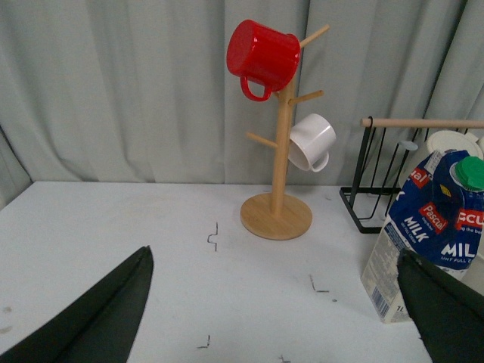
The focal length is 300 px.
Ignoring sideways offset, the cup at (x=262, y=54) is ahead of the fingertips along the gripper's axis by 30 cm.
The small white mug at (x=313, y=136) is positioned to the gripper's right.
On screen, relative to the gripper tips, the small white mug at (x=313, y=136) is higher.
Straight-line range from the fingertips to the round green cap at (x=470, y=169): 27 cm.
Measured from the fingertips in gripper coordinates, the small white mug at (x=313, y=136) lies 10 cm to the right, 10 cm down and 36 cm forward.
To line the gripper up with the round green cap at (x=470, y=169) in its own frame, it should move 20 cm to the right and 6 cm down.
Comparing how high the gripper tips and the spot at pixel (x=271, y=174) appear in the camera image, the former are lower.
